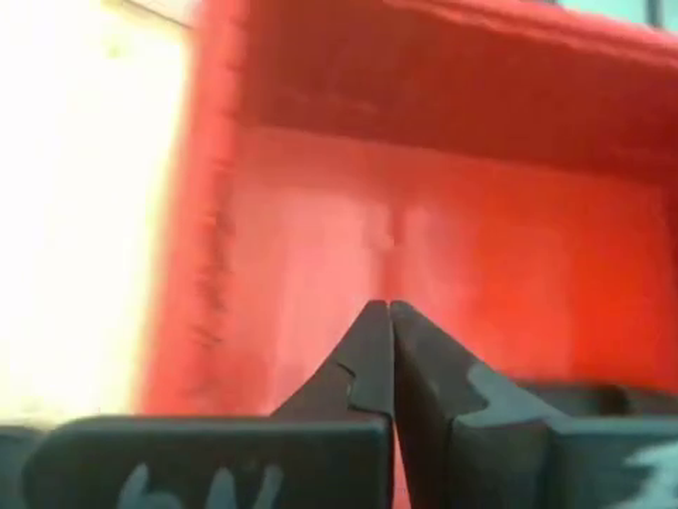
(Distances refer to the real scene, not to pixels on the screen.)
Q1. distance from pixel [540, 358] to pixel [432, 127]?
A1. ~10.4 inches

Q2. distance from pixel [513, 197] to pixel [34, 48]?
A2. ~20.6 inches

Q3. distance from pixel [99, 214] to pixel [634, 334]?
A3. ~22.8 inches

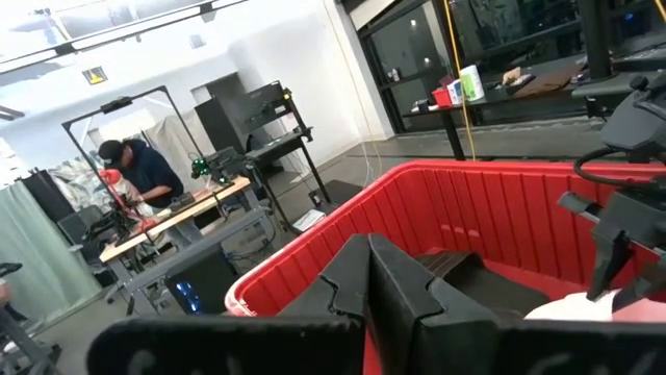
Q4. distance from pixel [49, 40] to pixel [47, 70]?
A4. ~15.6 inches

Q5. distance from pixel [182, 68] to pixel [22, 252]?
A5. ~116.0 inches

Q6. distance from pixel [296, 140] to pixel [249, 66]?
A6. ~82.0 inches

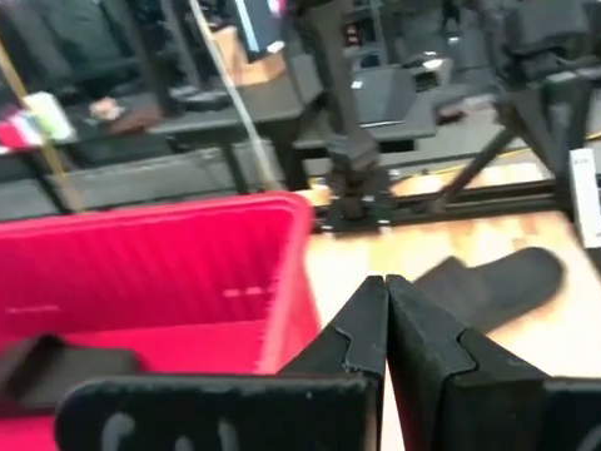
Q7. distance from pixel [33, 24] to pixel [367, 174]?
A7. ~154.4 inches

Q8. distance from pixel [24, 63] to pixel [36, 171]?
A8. ~51.4 inches

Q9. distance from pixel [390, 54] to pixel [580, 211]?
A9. ~127.4 inches

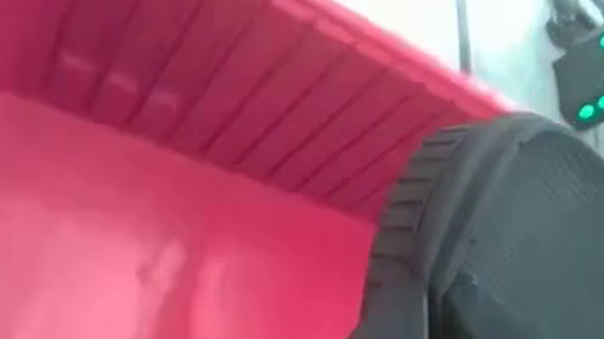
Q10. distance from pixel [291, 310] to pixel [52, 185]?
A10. ~8.4 inches

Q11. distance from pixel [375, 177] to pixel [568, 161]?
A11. ~13.3 inches

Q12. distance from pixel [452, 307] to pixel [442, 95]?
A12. ~13.6 inches

